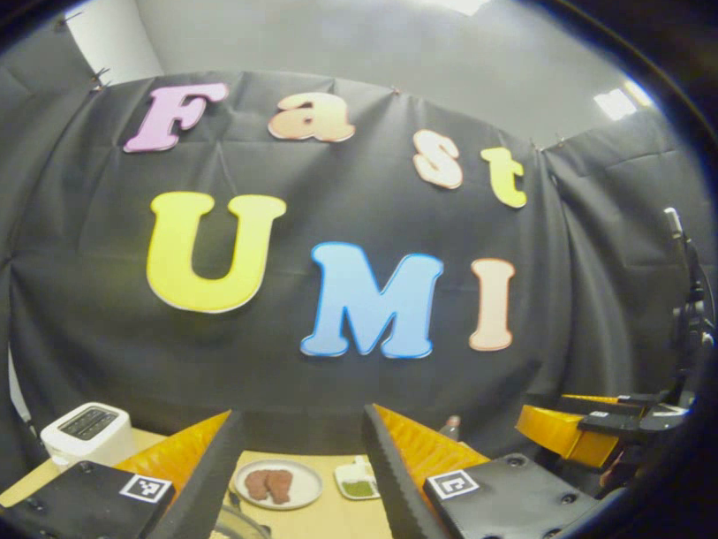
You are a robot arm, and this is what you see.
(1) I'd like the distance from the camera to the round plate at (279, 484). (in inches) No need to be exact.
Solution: 18 in
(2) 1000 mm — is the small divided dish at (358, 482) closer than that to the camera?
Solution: yes
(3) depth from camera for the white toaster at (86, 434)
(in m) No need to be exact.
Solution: 0.25 m
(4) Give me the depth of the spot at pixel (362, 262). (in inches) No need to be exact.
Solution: 29 in
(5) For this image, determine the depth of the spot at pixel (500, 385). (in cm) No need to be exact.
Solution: 83 cm
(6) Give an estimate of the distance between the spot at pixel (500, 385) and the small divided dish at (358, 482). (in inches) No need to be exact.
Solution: 24 in
